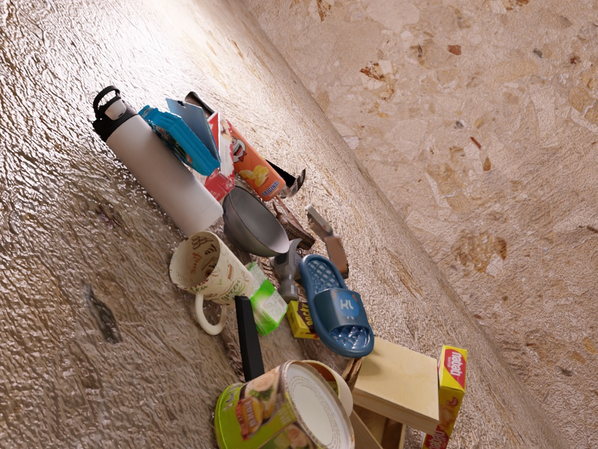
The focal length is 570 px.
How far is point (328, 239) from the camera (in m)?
1.168
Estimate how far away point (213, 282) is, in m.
0.703
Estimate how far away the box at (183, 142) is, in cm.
87.3
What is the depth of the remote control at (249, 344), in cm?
72.4
